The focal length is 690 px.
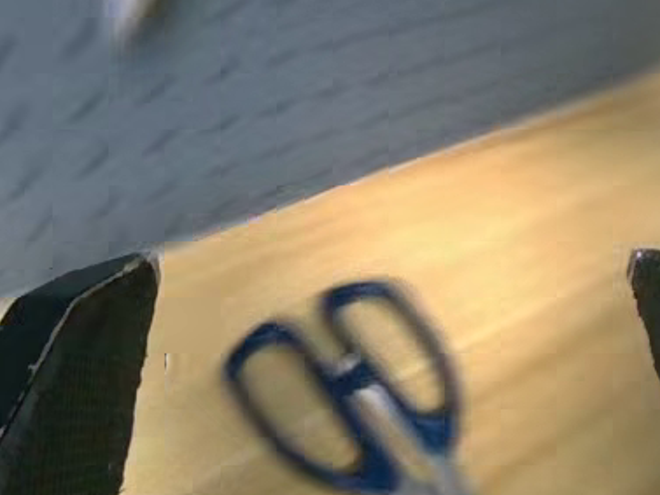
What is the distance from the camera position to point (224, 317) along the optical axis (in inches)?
11.19

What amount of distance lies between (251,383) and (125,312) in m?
0.182

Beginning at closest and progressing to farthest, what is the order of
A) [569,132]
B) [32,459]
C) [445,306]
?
[32,459] → [445,306] → [569,132]

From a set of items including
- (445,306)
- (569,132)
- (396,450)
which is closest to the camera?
(396,450)

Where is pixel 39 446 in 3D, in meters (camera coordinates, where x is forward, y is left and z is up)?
(0.067, 0.028, -0.019)

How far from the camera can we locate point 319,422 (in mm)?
260

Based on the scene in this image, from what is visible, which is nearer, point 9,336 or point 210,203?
point 9,336

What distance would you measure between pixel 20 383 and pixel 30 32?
0.192 metres

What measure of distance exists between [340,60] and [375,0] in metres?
0.030

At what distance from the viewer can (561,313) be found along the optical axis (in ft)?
0.991

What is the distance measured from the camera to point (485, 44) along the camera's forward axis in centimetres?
34.5

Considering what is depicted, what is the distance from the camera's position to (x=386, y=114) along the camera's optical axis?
34.2cm

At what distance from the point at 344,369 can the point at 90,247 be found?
12.8 centimetres

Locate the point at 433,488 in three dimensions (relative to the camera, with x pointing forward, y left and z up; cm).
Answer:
(24.4, -3.6, -8.4)

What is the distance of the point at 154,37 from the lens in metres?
0.250

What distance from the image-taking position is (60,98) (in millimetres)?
250

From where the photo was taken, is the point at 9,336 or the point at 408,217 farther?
the point at 408,217

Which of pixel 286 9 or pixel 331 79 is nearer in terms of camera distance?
pixel 286 9

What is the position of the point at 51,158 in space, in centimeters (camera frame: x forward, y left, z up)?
(26.9, 10.9, 3.5)

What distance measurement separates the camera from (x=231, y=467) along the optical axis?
9.70 inches

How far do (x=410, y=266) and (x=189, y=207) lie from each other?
10.5 cm

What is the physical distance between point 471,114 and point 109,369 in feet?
1.041

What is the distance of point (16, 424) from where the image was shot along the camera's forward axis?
0.210ft
